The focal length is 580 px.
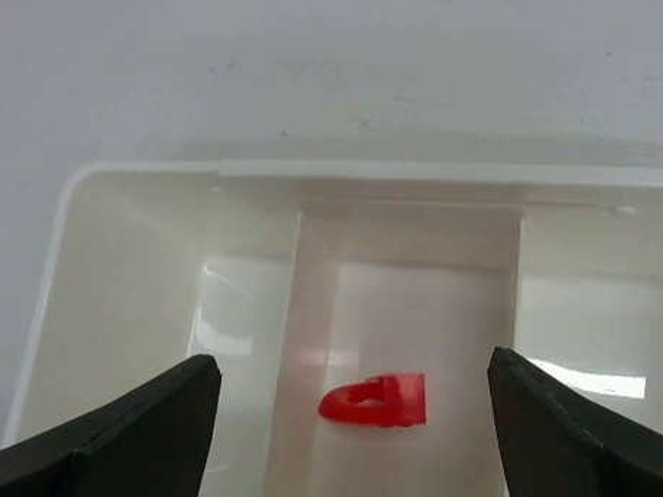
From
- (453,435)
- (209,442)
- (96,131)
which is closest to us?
(209,442)

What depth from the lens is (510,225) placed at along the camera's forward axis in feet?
0.697

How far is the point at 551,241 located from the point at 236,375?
16.3 centimetres

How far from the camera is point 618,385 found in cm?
23.9

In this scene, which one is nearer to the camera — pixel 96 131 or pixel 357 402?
pixel 357 402

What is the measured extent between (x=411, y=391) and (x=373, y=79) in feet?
0.553

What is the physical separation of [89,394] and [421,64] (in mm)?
229

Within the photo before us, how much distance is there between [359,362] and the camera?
0.270 metres

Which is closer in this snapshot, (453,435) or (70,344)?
(70,344)

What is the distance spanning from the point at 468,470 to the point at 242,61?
253mm

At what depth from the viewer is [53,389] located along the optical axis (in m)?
0.220

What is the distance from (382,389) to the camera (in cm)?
25.7

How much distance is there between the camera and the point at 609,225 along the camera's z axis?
7.82 inches

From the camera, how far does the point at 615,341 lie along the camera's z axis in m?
0.245

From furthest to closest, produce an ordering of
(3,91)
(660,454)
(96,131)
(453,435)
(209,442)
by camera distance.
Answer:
1. (3,91)
2. (96,131)
3. (453,435)
4. (209,442)
5. (660,454)

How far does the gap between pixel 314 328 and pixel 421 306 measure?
54 mm

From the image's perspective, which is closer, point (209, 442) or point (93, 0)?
point (209, 442)

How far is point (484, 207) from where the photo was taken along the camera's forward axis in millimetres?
202

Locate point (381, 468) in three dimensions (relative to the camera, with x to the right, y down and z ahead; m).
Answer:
(0.023, 0.100, 0.254)

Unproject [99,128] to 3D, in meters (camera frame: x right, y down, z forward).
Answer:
(-0.137, -0.070, 0.356)

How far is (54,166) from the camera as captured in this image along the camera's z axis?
1.172 ft

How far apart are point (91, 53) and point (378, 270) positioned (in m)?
0.236

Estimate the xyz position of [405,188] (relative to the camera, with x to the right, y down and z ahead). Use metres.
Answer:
(0.026, -0.020, 0.200)
